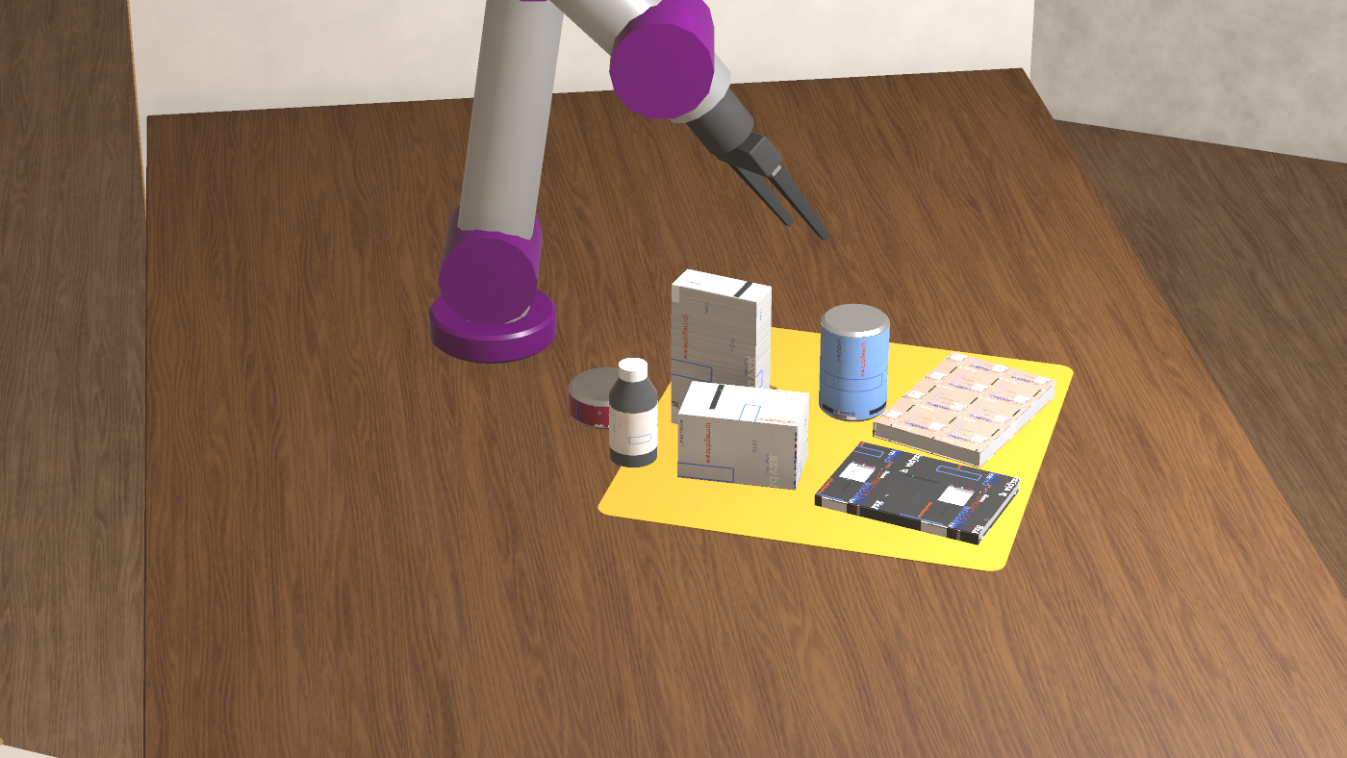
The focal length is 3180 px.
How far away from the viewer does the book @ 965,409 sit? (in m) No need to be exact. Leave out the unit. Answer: 3.4
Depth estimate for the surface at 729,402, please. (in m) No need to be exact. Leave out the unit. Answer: 3.3
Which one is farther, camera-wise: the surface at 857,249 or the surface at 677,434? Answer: surface at 857,249
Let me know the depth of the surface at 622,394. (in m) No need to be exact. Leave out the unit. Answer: 3.3
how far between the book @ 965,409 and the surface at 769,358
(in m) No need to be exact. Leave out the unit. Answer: 0.2
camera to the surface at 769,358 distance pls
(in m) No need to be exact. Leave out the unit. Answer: 3.4
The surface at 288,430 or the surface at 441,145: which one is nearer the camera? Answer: surface at 288,430
